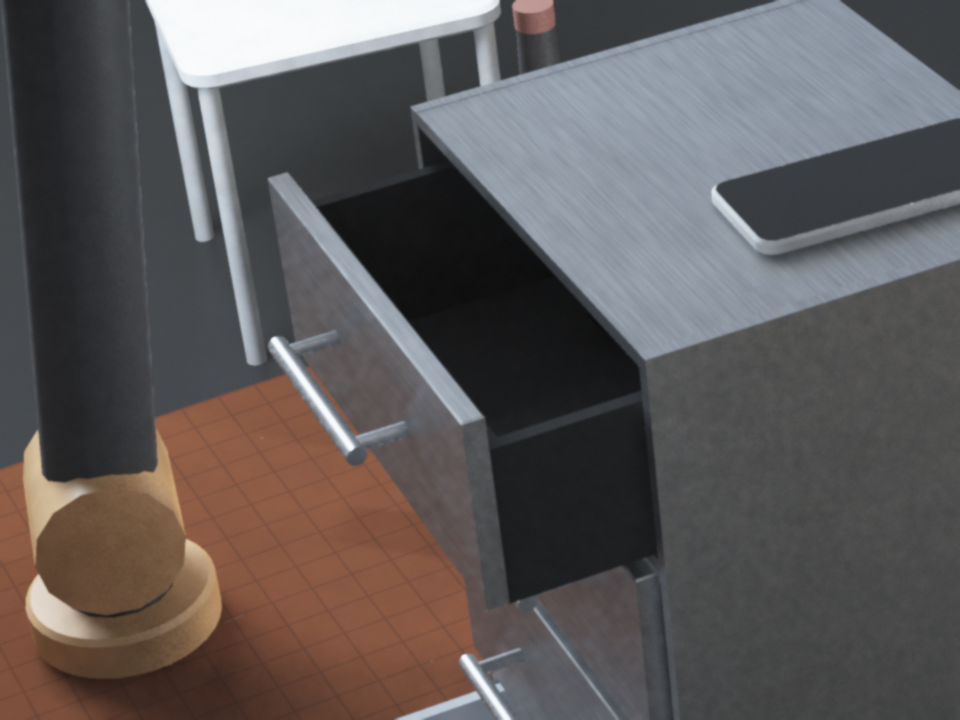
Between the spot at pixel x=65, y=668 and the spot at pixel x=293, y=23, how much farther out is the latter in m? Roughly is fine.
Answer:
Approximately 1.9 m.
Along the viewing direction, how far away is the spot at pixel x=54, y=483 in m? Roughly is fine.
Answer:
Approximately 2.0 m.
Of the spot at pixel x=956, y=593 and the spot at pixel x=29, y=616, which sits deeper in the scene?
Answer:
The spot at pixel x=29, y=616.
From this vantage point, how far off is the spot at pixel x=335, y=616 in m? Roughly is fine.
Answer:
Approximately 2.1 m.
What distance is the spot at pixel x=695, y=471 from the camera at in m? Roughly is fine.
Answer:
Approximately 1.4 m.
